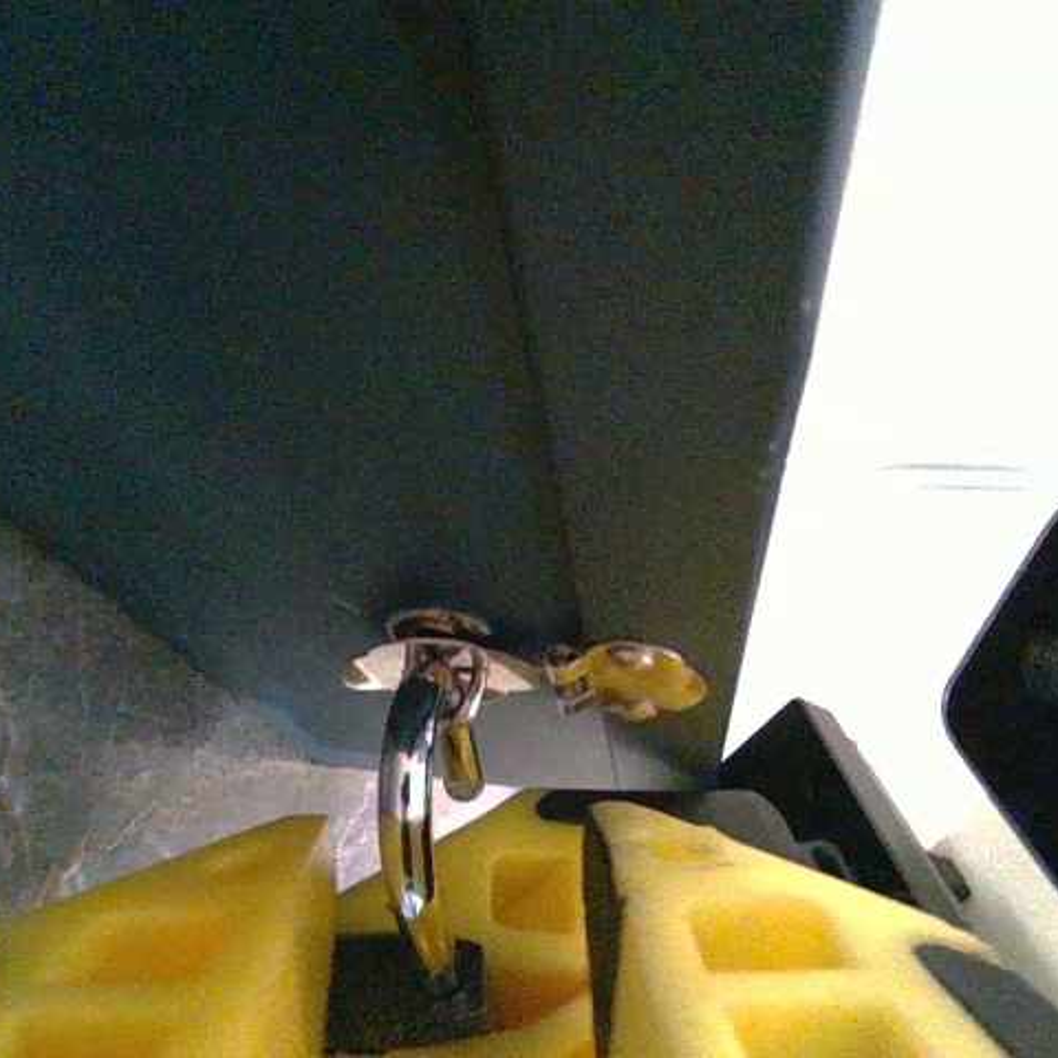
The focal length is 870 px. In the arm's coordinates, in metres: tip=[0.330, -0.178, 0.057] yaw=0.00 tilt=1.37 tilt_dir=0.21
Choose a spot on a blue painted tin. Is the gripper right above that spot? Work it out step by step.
Blue painted tin: pixel (206, 331)
Going straight down, the gripper lands at: (88, 806)
Gap right in the image ≈ -0.026 m, ignoring height (the point only appears right of the landing spot because of the viewpoint)
Gap up in the image ≈ 0.056 m
Image right, in the arm's axes = (cos(yaw), sin(yaw)) = (cos(0.00), sin(0.00)) = (1.000, 0.000)
Image up, in the arm's axes = (-sin(yaw), cos(yaw)) = (0.000, 1.000)
Move = gap right × image right + gap up × image up = -0.026 × (1.000, 0.000) + 0.056 × (0.000, 1.000) = (-0.026, 0.056) m
Goal = tip + move = (0.330, -0.178) + (-0.026, 0.056) = (0.304, -0.122) m
Length of the move = √((-0.026)² + 0.056²) = 0.062 m
Lined up (within 0.02 m)? 0.062 ≥ 0.02, so no
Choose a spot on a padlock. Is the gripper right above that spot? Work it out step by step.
Padlock: pixel (408, 772)
Going straight down, the gripper lands at: (88, 806)
Gap right in the image ≈ -0.008 m, ignoring height (the point only appears right of the landing spot because of the viewpoint)
Gap up in the image ≈ 0.014 m
Image right, in the arm's axes = (cos(yaw), sin(yaw)) = (cos(0.00), sin(0.00)) = (1.000, 0.000)
Image up, in the arm's axes = (-sin(yaw), cos(yaw)) = (0.000, 1.000)
Move = gap right × image right + gap up × image up = -0.008 × (1.000, 0.000) + 0.014 × (0.000, 1.000) = (-0.008, 0.014) m
Goal = tip + move = (0.330, -0.178) + (-0.008, 0.014) = (0.322, -0.164) m
Length of the move = √((-0.008)² + 0.014²) = 0.016 m
Lined up (within 0.02 m)? 0.016 < 0.02, so yes
